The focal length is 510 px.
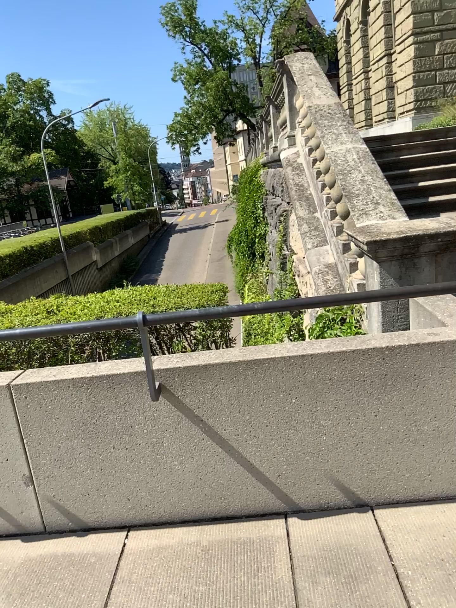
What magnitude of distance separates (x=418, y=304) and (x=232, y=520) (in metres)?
1.39

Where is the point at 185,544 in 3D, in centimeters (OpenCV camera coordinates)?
(-18, 108, 222)

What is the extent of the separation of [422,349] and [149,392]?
1207 mm

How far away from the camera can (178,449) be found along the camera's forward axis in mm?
2305

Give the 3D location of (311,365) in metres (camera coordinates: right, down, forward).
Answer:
(0.37, 0.30, 2.20)

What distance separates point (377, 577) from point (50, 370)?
158cm

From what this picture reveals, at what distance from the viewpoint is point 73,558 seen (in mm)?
2227

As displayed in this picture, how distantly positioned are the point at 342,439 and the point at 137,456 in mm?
934

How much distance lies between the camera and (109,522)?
7.89ft

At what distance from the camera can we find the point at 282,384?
2.23 meters

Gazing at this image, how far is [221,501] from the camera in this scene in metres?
2.37

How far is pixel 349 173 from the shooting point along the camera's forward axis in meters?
3.76

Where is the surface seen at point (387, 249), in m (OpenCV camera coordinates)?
(0.94, -0.28, 2.95)

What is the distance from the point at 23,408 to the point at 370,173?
2.83m

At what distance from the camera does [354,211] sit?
11.5 ft

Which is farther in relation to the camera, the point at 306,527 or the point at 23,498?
the point at 23,498

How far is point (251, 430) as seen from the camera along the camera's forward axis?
89.6 inches

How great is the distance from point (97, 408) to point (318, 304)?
1.09m

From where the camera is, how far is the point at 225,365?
2203 millimetres
